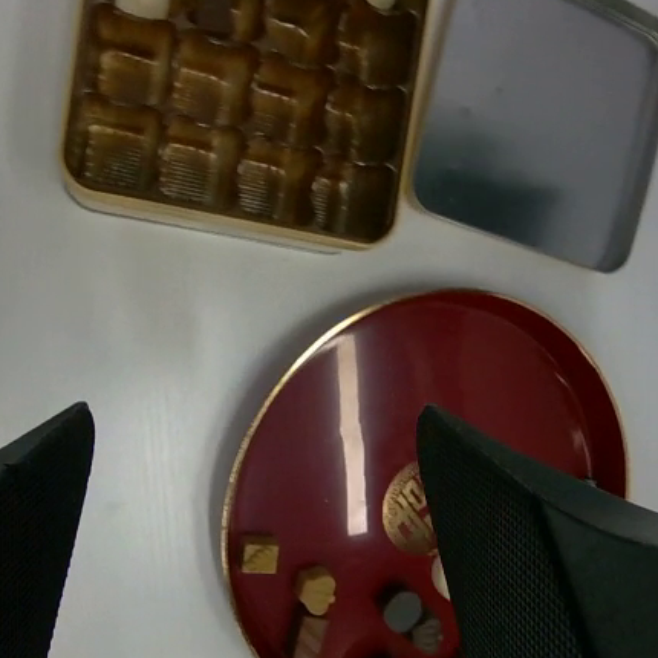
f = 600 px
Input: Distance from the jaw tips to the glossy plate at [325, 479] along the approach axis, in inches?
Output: 4.0 inches
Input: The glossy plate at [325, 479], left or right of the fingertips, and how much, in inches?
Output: 1.6 inches to the right
